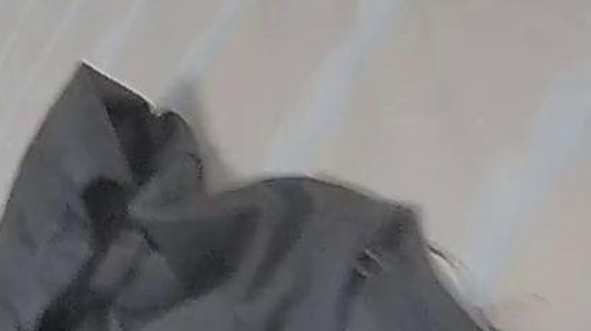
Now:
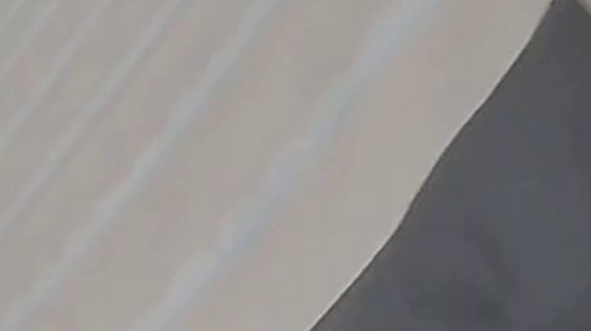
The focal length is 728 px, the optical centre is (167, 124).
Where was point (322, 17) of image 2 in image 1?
[55, 84]
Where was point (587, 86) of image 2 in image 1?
[68, 109]
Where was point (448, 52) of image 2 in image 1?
hidden
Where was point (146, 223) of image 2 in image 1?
out of view
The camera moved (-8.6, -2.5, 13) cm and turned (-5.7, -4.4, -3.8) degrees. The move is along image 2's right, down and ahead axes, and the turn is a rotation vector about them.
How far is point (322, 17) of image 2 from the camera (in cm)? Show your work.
Match in image 1: (55, 84)
Lens distortion: small
With the camera's turn undone = (55, 84) rotated by (5.7, 4.4, 3.8) degrees = (116, 6)
Shift in x = 116 − 322 = -206 px
Pixels from centre = 116 − 167 = -51 px
Depth = (focal length × move right − pixels from centre × move ahead) ÷ shift = (728 × (-8.6) − (-51) × 13) ÷ (-206) = (-6260.8 − (-663)) ÷ (-206) = -5597.8 ÷ (-206) = 27.2 cm
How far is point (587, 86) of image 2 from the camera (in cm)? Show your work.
Match in image 1: (68, 109)
Lens distortion: too large to triangulate
Depth by eye ≈ 11.5 cm
